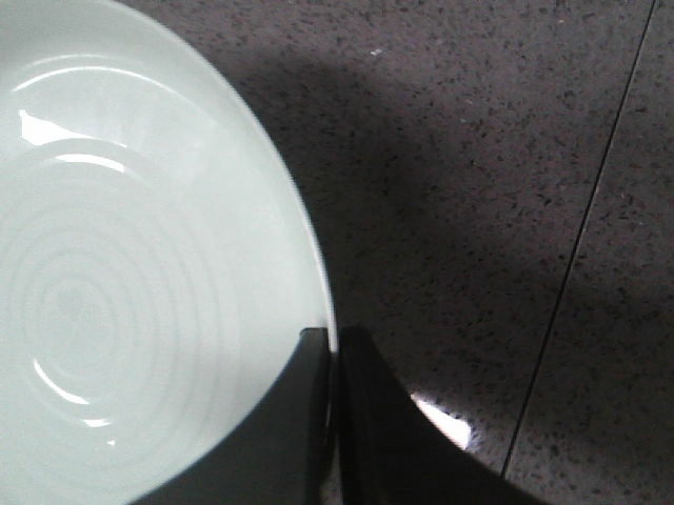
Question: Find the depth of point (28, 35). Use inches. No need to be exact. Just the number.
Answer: 6

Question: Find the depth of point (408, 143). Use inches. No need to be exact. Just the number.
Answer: 9

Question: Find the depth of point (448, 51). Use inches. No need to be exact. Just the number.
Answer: 9

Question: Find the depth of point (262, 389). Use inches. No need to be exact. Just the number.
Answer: 5

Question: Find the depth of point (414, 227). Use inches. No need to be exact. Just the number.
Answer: 8

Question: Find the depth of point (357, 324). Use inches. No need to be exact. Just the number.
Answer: 8

